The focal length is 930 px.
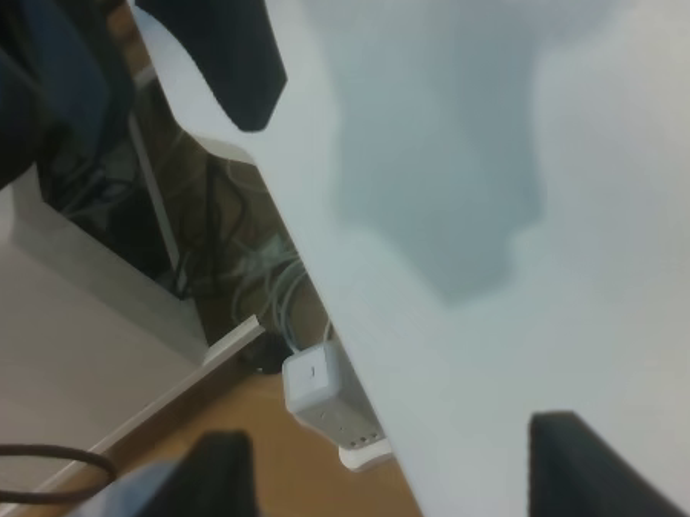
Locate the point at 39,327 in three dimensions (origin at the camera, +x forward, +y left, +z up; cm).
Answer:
(87.0, 28.1, -6.3)

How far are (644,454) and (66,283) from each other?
0.697m

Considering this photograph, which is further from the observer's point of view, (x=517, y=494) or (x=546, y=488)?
(x=517, y=494)

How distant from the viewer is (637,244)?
0.850ft

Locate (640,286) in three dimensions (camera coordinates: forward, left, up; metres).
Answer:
(0.253, -0.080, -0.007)

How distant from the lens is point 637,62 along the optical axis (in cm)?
28.7

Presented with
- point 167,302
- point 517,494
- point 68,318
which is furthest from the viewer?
point 167,302

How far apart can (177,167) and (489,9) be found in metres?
1.030

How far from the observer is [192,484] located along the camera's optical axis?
0.101 metres

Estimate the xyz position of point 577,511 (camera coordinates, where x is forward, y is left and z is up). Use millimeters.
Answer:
(97, -24, -26)

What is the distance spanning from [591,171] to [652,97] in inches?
1.14

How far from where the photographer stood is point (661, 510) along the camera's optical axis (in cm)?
9.2

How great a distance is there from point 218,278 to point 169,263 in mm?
66

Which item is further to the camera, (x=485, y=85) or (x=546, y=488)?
(x=485, y=85)

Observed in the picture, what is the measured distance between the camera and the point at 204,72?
0.707 feet

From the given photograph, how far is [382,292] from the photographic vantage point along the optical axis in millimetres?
295

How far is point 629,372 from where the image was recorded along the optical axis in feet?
0.801

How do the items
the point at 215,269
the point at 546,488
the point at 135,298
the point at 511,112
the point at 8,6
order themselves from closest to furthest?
the point at 546,488 → the point at 8,6 → the point at 511,112 → the point at 135,298 → the point at 215,269

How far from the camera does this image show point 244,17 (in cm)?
20.1

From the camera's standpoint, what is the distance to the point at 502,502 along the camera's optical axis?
0.245m

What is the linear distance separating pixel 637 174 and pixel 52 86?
0.540ft

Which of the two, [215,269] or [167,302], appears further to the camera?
[215,269]

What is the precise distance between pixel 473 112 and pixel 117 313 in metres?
0.656
